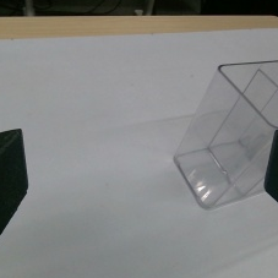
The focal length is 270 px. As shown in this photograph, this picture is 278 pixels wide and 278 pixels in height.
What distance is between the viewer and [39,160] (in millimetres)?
221

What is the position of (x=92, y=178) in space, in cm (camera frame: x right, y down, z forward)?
(-3.9, 3.3, 22.2)

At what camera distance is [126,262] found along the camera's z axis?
0.604ft

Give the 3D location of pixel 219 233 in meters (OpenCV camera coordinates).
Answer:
(0.064, 0.075, 0.214)

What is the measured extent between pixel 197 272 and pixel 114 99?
184 millimetres

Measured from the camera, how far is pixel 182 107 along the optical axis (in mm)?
306

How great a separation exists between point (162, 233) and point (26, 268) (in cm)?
9.8

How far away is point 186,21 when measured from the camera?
50.3 cm

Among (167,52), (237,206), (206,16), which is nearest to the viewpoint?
(237,206)

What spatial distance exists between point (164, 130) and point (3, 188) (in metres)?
0.21

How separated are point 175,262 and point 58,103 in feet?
0.60

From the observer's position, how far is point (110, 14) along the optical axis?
1.67 m

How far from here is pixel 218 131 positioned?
7.65 inches

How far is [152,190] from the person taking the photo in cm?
22.7

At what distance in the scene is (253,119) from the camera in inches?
6.41

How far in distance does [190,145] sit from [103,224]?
0.10 m

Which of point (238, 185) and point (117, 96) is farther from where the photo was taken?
point (117, 96)

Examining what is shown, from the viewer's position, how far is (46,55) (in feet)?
1.04

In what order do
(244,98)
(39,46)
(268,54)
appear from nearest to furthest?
(244,98), (39,46), (268,54)

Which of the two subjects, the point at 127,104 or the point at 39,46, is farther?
the point at 39,46

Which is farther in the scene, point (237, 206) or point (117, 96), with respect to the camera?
point (117, 96)

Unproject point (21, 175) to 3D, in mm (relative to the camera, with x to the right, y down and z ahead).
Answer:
(-40, 12, 88)

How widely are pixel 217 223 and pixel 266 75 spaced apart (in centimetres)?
12.1
